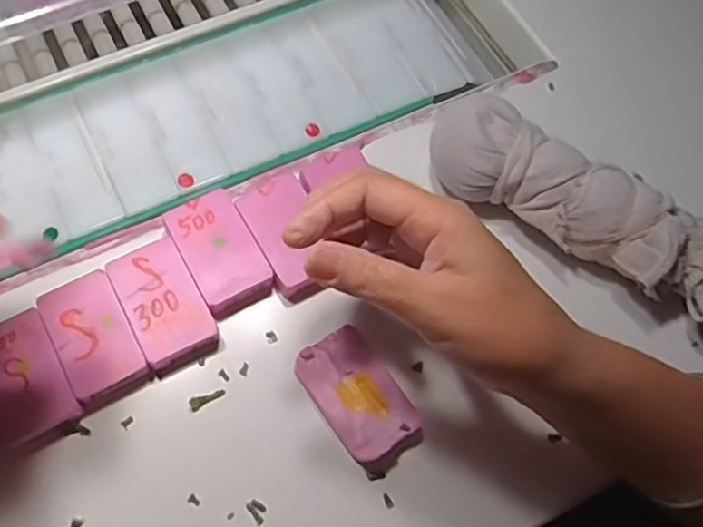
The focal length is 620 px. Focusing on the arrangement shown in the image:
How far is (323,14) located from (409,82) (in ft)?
0.29

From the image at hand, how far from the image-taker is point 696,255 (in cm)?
39.2

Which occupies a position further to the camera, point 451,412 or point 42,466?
point 451,412

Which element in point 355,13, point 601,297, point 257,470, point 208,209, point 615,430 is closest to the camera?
point 615,430

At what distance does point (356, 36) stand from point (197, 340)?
0.841ft

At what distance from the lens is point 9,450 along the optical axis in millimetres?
320

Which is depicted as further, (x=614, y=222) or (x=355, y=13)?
(x=355, y=13)

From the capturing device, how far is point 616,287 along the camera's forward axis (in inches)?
16.63

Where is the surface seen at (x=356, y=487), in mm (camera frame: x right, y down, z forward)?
(0, 124, 353)

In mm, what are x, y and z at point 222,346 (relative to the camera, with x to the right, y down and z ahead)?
(-80, 50, 370)

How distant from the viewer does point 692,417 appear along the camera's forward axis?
30.2cm

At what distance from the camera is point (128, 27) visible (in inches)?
17.72

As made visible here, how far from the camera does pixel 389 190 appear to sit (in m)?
0.28

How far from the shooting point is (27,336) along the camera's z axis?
1.099 ft

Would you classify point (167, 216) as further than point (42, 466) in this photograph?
Yes

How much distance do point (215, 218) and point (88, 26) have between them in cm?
20.5

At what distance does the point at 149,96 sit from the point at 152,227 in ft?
0.33

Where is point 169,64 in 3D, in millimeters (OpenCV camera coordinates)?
(-134, -146, 431)

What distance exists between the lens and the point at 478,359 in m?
0.27

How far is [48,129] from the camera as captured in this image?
15.56 inches

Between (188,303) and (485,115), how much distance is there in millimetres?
214

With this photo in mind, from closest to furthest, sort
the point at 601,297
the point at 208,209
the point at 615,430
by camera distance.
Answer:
the point at 615,430
the point at 208,209
the point at 601,297

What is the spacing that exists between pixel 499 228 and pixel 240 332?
0.611 feet
